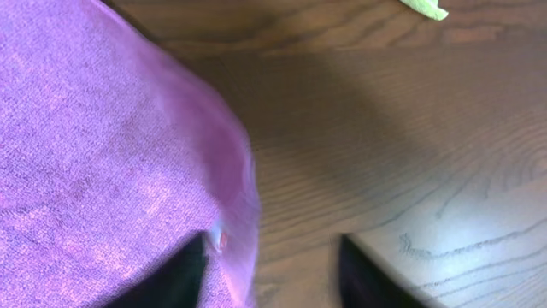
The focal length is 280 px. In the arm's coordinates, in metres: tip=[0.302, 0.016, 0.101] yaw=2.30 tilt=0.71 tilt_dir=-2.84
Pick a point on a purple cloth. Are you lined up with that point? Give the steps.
Purple cloth: pixel (128, 169)
Where the gripper would land, going straight down: (218, 231)
Gap right in the image ~ -0.063 m
Gap up in the image ~ 0.042 m
Image right, in the arm's axes = (cos(yaw), sin(yaw)) = (cos(2.30), sin(2.30)) = (-0.666, 0.746)
Image up, in the arm's axes = (-sin(yaw), cos(yaw)) = (-0.746, -0.666)
Move = gap right * image right + gap up * image up = -0.063 * (-0.666, 0.746) + 0.042 * (-0.746, -0.666) = (0.011, -0.075) m
Goal = tip + move = (0.302, 0.016) + (0.011, -0.075) = (0.313, -0.059) m
Length of the move = sqrt(0.011**2 + (-0.075)**2) = 0.076 m
Lined up (within 0.02 m)? 0.076 >= 0.02, so no
